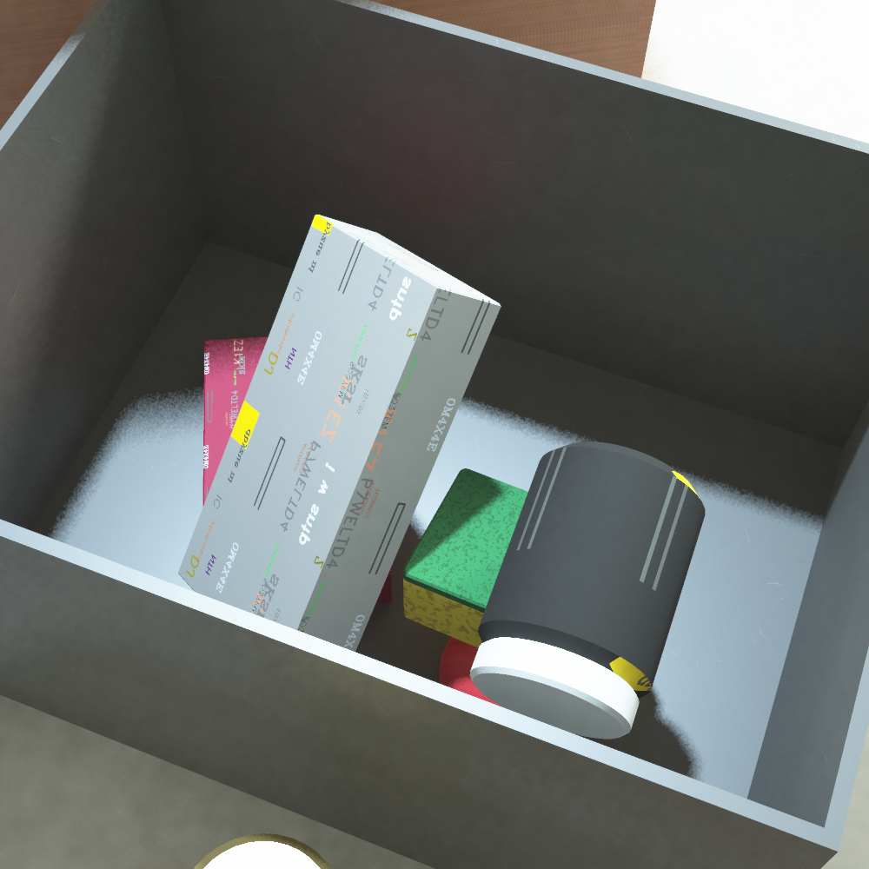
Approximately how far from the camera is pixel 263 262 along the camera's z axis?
2.734 feet

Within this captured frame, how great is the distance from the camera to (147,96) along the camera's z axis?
702 millimetres

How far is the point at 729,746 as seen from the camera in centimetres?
68.5

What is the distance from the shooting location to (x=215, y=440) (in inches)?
28.66

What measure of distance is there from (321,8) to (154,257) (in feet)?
0.631

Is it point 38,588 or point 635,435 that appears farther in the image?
point 635,435

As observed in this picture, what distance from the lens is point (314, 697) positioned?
513 mm

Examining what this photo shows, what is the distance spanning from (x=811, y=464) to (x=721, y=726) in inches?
6.41

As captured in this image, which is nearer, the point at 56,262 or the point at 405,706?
the point at 405,706

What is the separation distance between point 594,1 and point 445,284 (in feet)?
0.860

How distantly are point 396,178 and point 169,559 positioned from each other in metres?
0.231

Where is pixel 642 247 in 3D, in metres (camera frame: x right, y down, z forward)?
(0.104, -0.093, 0.698)

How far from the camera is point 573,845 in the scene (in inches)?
21.40

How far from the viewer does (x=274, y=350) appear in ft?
2.070

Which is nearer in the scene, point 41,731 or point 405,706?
point 405,706

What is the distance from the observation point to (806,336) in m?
0.708

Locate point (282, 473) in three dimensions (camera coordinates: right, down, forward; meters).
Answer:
(-0.066, 0.017, 0.614)
